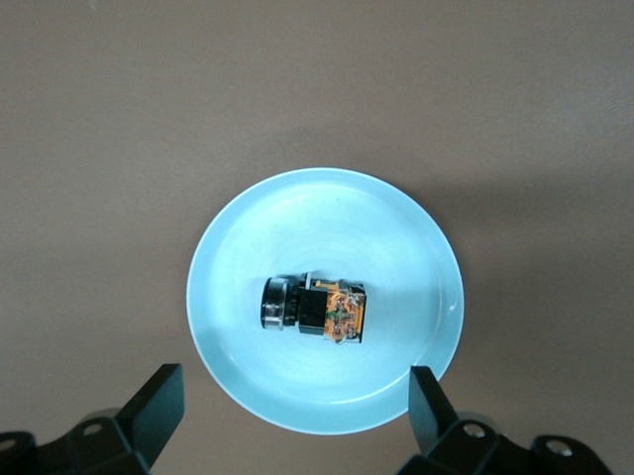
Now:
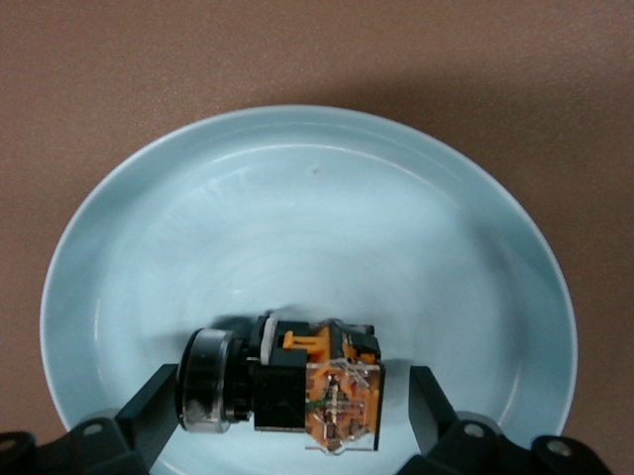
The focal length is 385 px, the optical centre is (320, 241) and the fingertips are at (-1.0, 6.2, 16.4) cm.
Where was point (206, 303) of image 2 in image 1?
[273, 266]
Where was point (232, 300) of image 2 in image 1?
[287, 265]
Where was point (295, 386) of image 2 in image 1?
[321, 302]
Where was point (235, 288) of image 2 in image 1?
[290, 258]
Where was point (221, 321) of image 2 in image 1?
[281, 276]
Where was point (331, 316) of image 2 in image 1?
[340, 277]
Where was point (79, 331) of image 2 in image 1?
[204, 279]
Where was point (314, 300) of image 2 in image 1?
[332, 268]
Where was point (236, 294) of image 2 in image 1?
[290, 262]
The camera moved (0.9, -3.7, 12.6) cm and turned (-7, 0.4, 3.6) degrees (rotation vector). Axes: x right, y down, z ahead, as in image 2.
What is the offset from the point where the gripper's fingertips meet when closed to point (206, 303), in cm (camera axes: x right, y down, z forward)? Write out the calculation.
Same point in image 1: (273, 266)
Lens distortion: small
Without the rotation = (273, 266) rotated by (7, -0.4, -3.6) degrees = (270, 222)
Parallax in y = 222 − 303 = -81 px
Pixels from centre = 222 − 241 = -19 px
Depth = (focal length × move down − pixels from centre × move ahead) / parallax = (385 × (-3.7) − (-19) × 12.6) / (-81) = (-1424.5 − (-239.4)) / (-81) = -1185.1 / (-81) = 14.6 cm
Right of the camera = (x − centre x) × depth / focal length = (206 − 320) × 14.6 / 385 = -4.3 cm
Down from the camera = (y − centre y) × depth / focal length = (303 − 241) × 14.6 / 385 = 2.4 cm
From the fingertips = (right, down, depth) − fingertips = (-4.3, 2.4, 14.6) − (-1.0, 6.2, 16.4) = (-3.3, -3.8, -1.8) cm
Between the fingers? no
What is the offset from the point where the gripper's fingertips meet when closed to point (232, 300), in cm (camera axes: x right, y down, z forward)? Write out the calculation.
Same point in image 1: (287, 265)
Lens distortion: small
Without the rotation = (287, 265) rotated by (7, -0.4, -3.6) degrees = (284, 220)
Parallax in y = 220 − 300 = -80 px
Pixels from centre = 220 − 241 = -21 px
Depth = (focal length × move down − pixels from centre × move ahead) / parallax = (385 × (-3.7) − (-21) × 12.6) / (-80) = (-1424.5 − (-264.6)) / (-80) = -1159.9 / (-80) = 14.5 cm
Right of the camera = (x − centre x) × depth / focal length = (232 − 320) × 14.5 / 385 = -3.3 cm
Down from the camera = (y − centre y) × depth / focal length = (300 − 241) × 14.5 / 385 = 2.2 cm
From the fingertips = (right, down, depth) − fingertips = (-3.3, 2.2, 14.5) − (-1.0, 6.2, 16.4) = (-2.3, -4.0, -1.9) cm
Between the fingers? no
